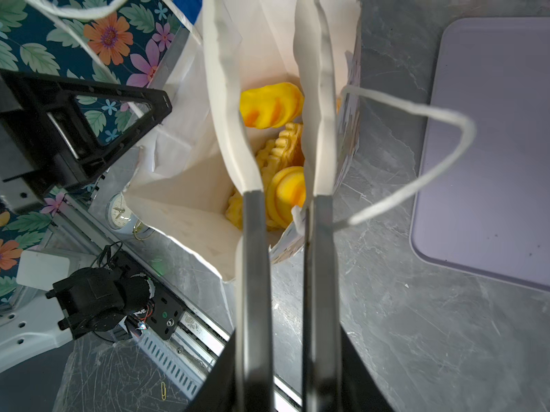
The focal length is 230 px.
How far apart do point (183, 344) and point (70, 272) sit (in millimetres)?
270

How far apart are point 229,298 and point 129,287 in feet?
0.599

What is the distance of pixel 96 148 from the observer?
0.527ft

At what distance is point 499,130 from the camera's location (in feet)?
1.092

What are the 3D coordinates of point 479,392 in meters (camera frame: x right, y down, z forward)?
(0.285, 0.246, 0.313)

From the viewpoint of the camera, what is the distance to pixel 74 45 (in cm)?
47.7

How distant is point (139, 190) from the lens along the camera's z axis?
0.206m

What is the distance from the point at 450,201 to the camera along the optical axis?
13.55 inches

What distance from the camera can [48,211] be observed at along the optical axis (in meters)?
0.581

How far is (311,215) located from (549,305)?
0.447 metres

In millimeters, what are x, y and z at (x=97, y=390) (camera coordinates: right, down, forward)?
(-353, 345, 495)

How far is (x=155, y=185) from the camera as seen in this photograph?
0.217 metres

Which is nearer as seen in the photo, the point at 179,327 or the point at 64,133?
the point at 64,133

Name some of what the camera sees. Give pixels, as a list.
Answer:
- cord (466, 126)

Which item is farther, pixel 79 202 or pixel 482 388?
pixel 79 202

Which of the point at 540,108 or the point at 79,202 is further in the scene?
the point at 79,202

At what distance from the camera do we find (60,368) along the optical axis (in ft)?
1.737

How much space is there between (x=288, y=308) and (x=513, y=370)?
322mm
